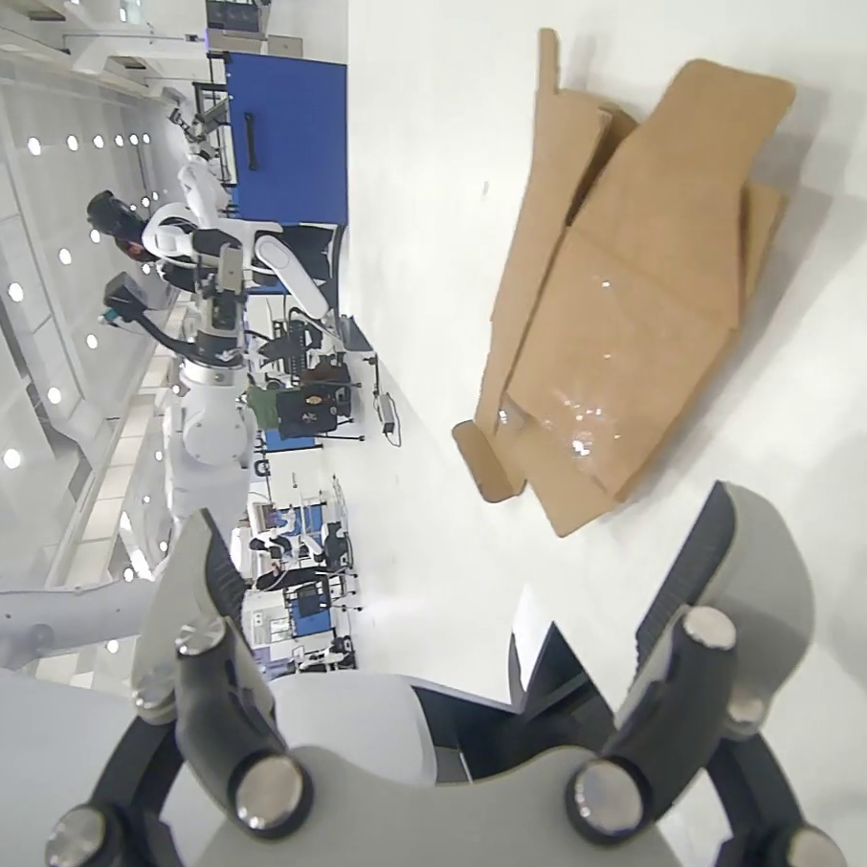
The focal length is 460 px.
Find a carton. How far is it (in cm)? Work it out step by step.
Position in the image: (630, 285)
Opposite edges: (573, 531), (670, 83)
Size in the image = sqrt((670 - 573)**2 + (531 - 83)**2) = 458 px
True size ~ 16.1 cm
Depth = focal length * true size / size in the image = 460 * 16.1 / 458 = 16.2 cm
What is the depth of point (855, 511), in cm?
12.3
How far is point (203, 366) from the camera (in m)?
0.546
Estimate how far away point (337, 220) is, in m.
1.412
